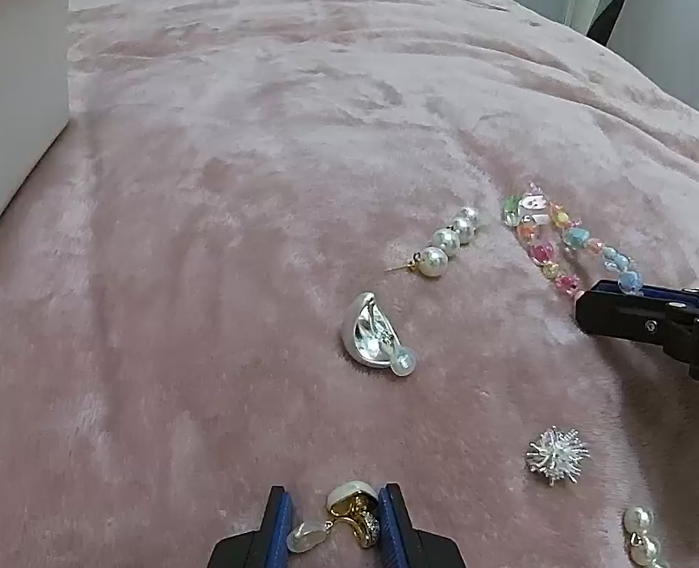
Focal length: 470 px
Depth of the surface at (196, 56) from the viewer?
roughly 0.300 m
The surface at (324, 7) is how far from the camera?
roughly 0.426 m
Is the camera more than 0.28 m away from the surface at (147, 202)?
no
If you measured from the camera, would the surface at (373, 26) or the surface at (246, 429) be closer?
the surface at (246, 429)
Given 0.09 m, is the surface at (649, 396) nearer the camera than that?
no
Quick one: depth of the surface at (267, 202)?
roughly 0.187 m
